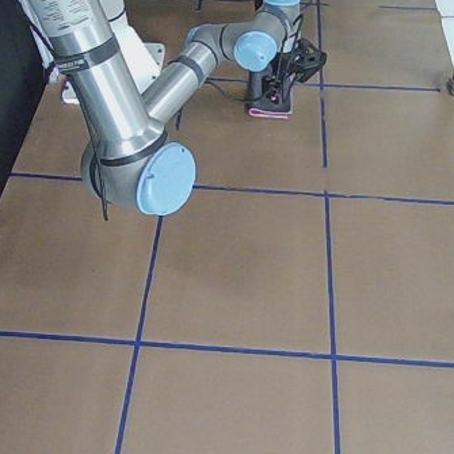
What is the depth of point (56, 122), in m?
1.372
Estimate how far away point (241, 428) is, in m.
0.929
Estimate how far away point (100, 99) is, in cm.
71.0
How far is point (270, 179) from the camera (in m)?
1.258
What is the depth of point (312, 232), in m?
1.176
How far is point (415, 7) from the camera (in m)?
1.679
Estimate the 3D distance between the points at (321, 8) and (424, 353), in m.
1.171
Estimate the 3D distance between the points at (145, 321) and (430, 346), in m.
0.587
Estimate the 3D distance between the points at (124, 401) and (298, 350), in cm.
35.6
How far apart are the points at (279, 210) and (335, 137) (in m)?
0.292
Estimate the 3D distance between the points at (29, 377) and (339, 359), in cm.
61.4
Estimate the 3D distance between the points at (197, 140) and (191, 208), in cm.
21.9
